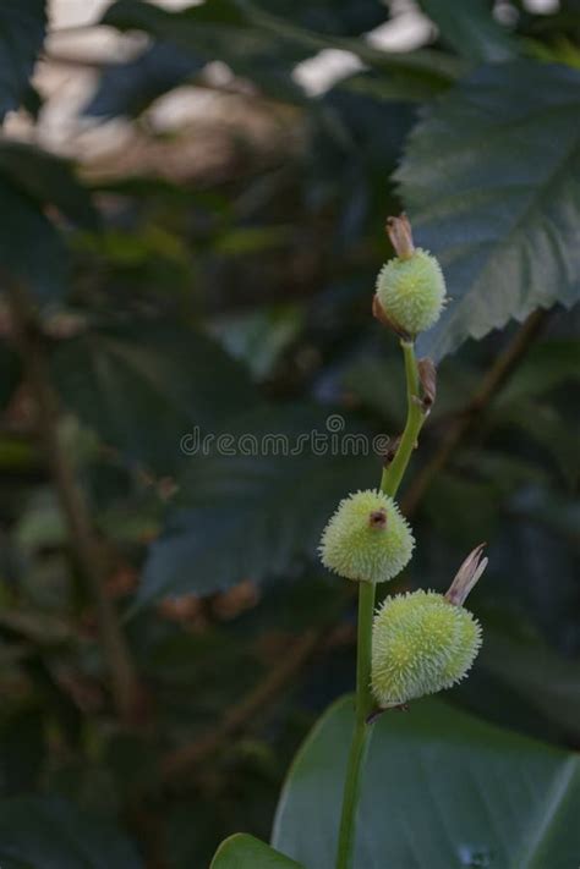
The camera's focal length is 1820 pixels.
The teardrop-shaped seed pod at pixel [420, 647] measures 2.4 centimeters across.
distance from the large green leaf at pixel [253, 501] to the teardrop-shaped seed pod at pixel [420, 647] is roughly 22.0 centimeters
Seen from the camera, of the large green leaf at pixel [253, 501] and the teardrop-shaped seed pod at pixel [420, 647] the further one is the large green leaf.
